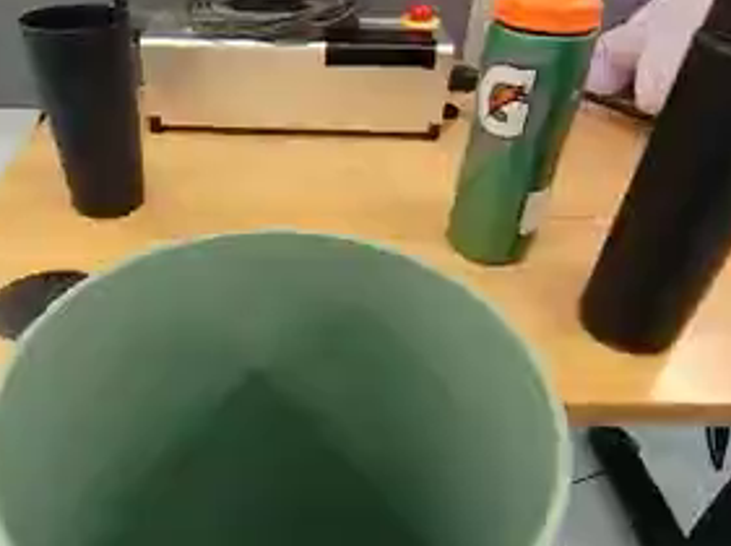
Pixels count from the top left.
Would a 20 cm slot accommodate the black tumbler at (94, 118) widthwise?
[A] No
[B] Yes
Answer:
[B] Yes
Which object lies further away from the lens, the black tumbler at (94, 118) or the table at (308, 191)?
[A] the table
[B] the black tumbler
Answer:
[A] the table
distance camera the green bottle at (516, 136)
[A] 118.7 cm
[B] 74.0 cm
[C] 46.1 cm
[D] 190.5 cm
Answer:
[C] 46.1 cm
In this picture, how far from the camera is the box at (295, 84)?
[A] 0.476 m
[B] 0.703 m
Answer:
[B] 0.703 m
